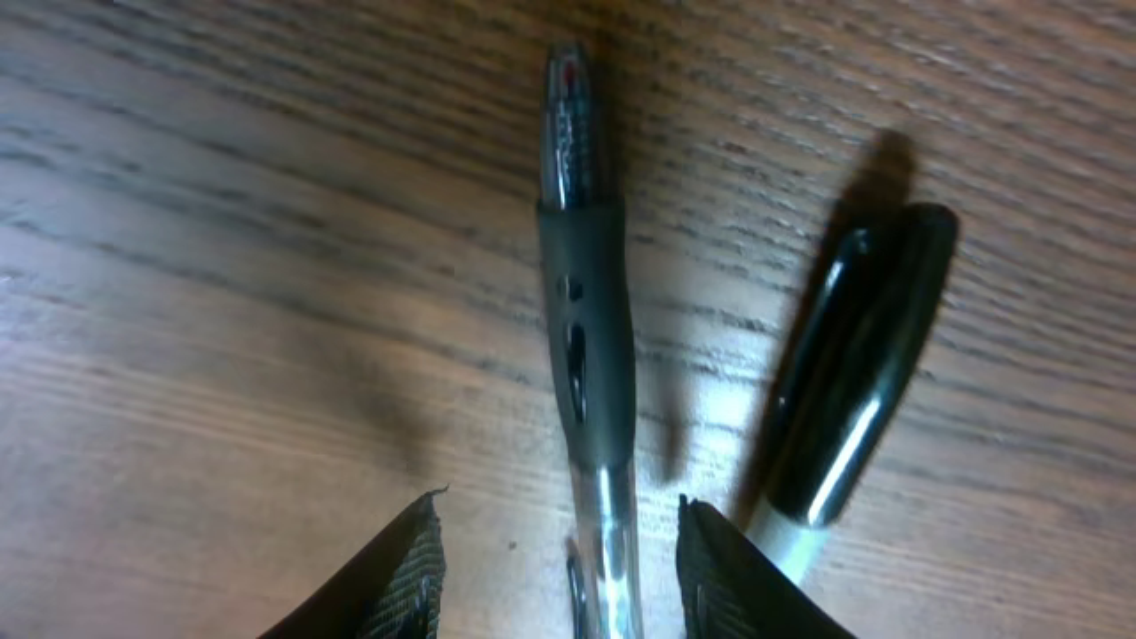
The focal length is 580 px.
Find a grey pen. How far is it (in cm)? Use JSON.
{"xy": [581, 201], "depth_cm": 7.3}
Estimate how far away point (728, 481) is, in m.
0.106
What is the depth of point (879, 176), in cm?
7.7
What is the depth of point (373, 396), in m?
0.095
